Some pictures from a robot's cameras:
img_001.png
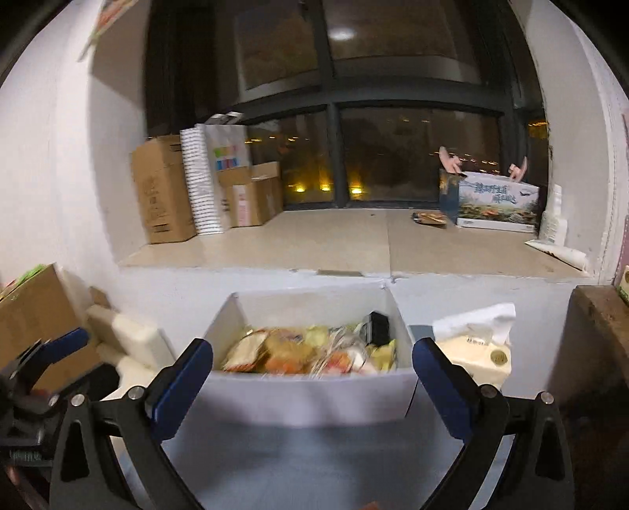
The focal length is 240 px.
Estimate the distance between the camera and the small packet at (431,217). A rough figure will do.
about 63 centimetres

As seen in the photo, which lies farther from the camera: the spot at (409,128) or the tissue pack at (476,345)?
the spot at (409,128)

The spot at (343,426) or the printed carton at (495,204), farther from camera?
the printed carton at (495,204)

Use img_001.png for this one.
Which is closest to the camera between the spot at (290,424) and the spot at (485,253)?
the spot at (290,424)

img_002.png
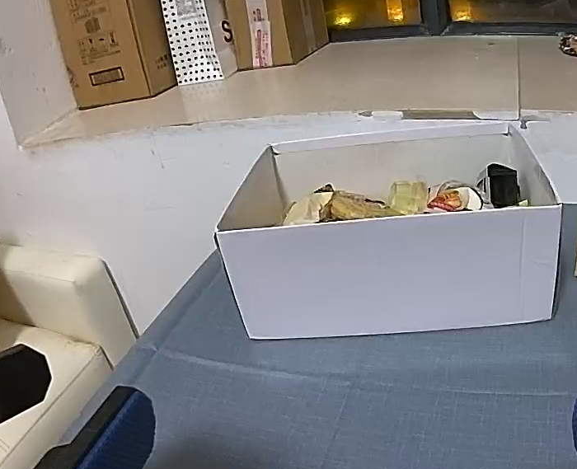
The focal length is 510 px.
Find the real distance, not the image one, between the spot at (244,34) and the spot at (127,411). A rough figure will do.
about 95 centimetres

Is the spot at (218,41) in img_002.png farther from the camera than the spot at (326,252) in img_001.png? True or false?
true

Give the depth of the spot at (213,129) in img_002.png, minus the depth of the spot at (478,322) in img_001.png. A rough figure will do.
44 centimetres

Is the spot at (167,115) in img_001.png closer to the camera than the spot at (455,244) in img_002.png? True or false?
false

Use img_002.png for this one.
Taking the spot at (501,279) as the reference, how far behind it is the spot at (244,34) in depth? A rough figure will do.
about 56 centimetres

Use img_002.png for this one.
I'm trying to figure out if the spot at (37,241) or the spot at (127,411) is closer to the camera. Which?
the spot at (127,411)

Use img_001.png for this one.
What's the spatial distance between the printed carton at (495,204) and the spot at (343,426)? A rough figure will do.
about 69 centimetres

